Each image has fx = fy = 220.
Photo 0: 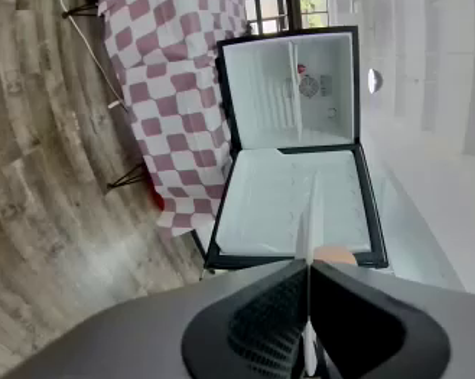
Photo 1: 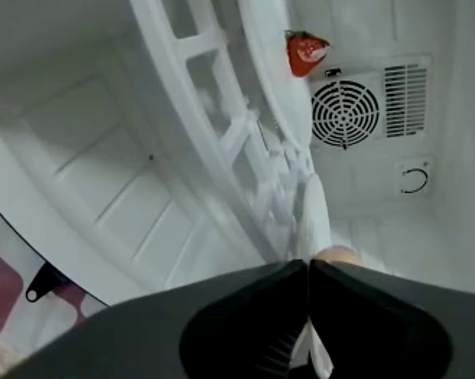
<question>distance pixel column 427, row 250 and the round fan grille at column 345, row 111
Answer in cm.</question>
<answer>21.1 centimetres.</answer>
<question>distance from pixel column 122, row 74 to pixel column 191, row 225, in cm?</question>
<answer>23.6 centimetres.</answer>
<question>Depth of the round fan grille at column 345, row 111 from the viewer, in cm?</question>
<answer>19.5 centimetres.</answer>
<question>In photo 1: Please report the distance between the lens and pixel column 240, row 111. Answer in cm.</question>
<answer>8.3 centimetres.</answer>
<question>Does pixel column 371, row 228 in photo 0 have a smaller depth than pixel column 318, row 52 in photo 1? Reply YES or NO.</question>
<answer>NO.</answer>
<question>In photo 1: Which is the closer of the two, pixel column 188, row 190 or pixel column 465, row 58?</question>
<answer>Pixel column 465, row 58.</answer>
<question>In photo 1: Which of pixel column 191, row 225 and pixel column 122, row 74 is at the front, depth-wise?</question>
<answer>Pixel column 122, row 74.</answer>
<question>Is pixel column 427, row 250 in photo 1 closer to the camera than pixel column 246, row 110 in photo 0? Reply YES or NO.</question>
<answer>YES.</answer>
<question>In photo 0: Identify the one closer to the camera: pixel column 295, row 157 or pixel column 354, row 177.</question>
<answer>Pixel column 354, row 177.</answer>
